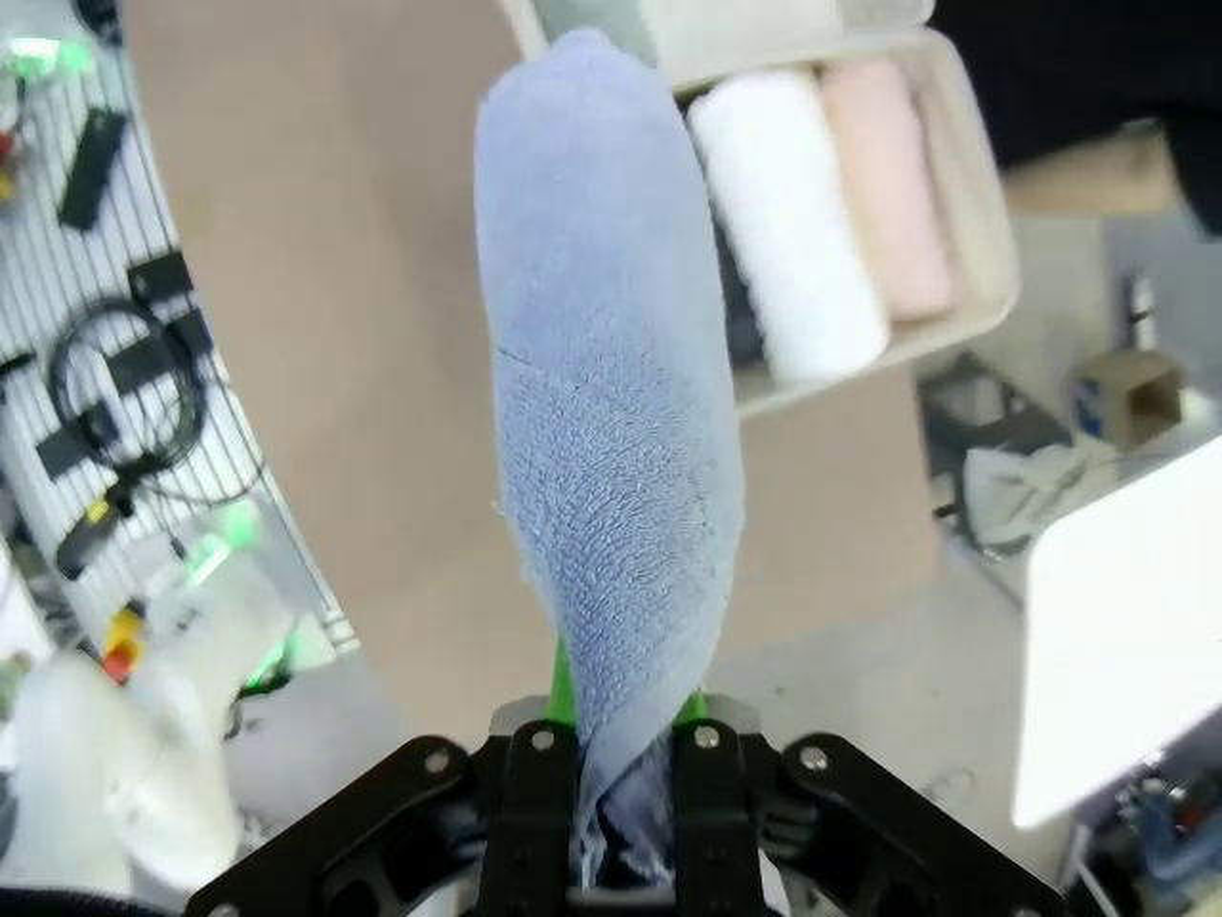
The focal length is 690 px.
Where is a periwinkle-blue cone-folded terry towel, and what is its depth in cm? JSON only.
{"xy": [613, 392], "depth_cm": 12.8}
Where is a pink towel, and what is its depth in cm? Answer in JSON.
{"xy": [871, 109], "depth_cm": 44.8}
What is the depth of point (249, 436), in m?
0.734
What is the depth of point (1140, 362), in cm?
145.7
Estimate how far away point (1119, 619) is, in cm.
78.7
